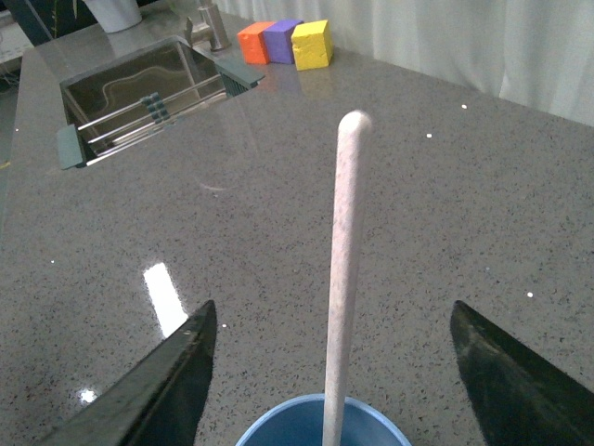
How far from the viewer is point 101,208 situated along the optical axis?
0.49m

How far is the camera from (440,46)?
0.53 meters

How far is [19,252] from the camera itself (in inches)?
18.25

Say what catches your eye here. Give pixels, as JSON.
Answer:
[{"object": "stick", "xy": [342, 269]}, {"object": "rack", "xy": [139, 93]}]

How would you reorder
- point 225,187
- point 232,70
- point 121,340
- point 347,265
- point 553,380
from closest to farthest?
1. point 553,380
2. point 347,265
3. point 121,340
4. point 225,187
5. point 232,70

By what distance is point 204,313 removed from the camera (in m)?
0.09

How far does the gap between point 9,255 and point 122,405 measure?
51.8 cm

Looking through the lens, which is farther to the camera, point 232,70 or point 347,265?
point 232,70

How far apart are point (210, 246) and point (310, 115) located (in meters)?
0.27

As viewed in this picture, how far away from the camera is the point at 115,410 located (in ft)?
0.21

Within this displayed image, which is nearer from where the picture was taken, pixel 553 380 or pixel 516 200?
pixel 553 380

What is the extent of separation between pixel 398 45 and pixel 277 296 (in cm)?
47.2

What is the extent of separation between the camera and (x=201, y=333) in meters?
0.09

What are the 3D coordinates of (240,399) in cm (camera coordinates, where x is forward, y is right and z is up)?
(26.7, -4.1, -12.4)

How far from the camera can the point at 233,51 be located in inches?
32.55

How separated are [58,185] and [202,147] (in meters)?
0.24

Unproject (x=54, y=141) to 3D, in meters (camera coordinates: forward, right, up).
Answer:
(0.701, -0.465, 0.164)

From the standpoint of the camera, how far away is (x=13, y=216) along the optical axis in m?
0.53
